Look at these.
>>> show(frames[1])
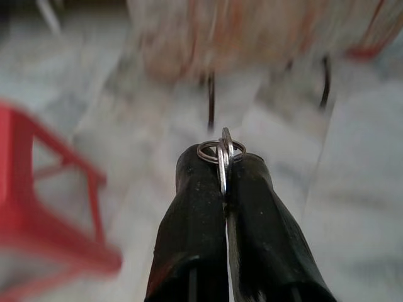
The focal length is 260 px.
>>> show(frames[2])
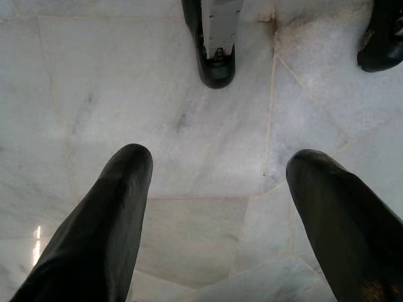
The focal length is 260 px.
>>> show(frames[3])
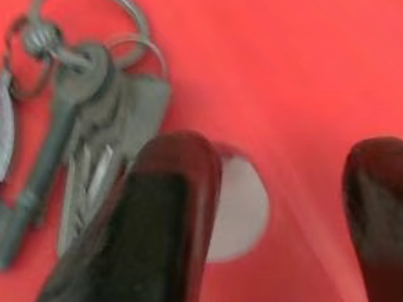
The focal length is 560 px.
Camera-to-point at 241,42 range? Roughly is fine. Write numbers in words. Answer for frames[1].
Seventy-three centimetres

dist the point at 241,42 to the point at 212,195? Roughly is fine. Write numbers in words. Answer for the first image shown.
Seventy-four centimetres

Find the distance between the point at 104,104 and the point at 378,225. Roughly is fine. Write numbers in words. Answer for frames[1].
One hundred seven centimetres

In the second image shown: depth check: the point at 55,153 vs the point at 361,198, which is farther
The point at 55,153

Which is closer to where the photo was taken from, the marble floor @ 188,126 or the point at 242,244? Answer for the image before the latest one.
The marble floor @ 188,126

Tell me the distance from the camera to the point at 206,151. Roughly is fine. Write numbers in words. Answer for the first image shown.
Nine centimetres

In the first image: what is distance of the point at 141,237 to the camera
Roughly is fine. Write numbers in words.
Seventy-seven centimetres

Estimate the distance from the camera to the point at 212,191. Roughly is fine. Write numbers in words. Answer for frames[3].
Nine centimetres

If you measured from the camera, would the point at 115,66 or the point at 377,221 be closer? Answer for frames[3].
The point at 377,221

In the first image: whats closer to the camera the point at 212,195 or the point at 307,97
The point at 212,195

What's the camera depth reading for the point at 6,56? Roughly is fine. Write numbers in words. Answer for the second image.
Forty-nine centimetres

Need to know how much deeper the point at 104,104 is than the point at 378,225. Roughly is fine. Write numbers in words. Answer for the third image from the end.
Twenty-two centimetres

